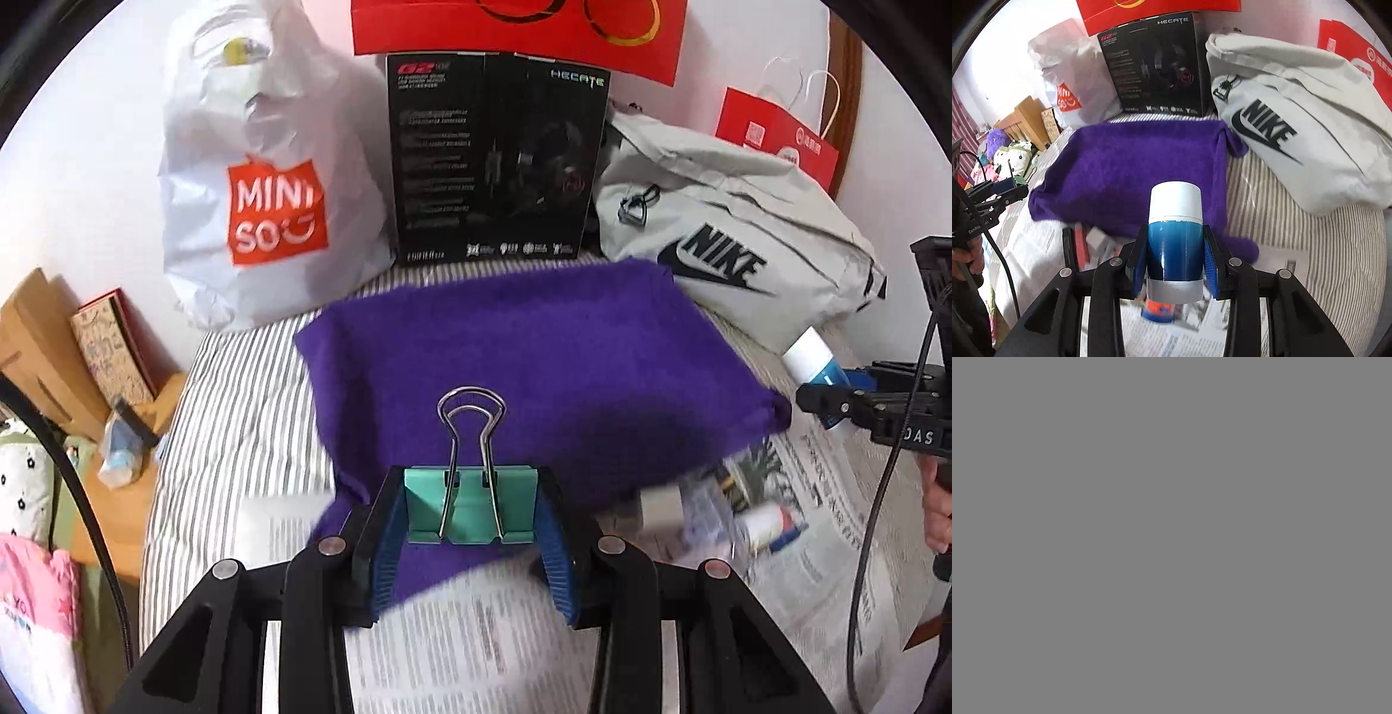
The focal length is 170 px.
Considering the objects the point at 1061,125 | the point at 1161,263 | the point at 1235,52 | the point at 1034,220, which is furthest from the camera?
the point at 1061,125

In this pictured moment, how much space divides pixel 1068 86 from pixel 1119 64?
121 millimetres

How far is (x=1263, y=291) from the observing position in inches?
2.36

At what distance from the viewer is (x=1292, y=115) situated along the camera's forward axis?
0.159 meters

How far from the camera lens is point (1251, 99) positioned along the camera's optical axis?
8.27 inches

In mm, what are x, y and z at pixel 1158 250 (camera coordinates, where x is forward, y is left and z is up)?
(91, 10, -36)

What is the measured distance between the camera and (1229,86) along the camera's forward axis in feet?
0.814

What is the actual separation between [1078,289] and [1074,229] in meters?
0.218

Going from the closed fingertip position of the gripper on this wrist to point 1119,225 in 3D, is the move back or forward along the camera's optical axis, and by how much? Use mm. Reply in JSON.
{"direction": "forward", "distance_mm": 62}

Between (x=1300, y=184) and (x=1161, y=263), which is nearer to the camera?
(x=1161, y=263)

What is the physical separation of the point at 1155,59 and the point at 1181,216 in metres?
0.313

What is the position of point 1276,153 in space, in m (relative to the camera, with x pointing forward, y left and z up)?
(0.201, -0.140, 0.046)

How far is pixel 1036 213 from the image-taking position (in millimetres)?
248

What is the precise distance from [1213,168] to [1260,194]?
8.3 cm

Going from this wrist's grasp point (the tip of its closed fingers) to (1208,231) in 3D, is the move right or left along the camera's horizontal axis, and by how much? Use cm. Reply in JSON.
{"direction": "right", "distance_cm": 2.0}

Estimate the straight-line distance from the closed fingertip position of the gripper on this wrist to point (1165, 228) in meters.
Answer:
0.038

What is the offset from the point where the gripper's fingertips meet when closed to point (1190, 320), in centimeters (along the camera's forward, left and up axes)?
(1.9, -1.7, -11.7)

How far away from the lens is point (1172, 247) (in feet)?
0.293

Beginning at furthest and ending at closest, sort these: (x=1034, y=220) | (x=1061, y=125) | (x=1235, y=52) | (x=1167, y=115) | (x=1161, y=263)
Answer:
(x=1061, y=125), (x=1167, y=115), (x=1034, y=220), (x=1235, y=52), (x=1161, y=263)

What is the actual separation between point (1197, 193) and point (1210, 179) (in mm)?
145

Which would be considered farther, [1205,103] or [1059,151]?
[1059,151]

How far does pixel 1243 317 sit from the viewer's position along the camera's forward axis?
0.042m

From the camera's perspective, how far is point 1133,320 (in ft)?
0.505

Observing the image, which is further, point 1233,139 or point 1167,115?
point 1167,115

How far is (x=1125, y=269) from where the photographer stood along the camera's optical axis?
2.83 inches

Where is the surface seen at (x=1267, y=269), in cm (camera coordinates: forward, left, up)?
(16.3, -11.0, -9.8)

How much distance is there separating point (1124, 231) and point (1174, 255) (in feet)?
0.397
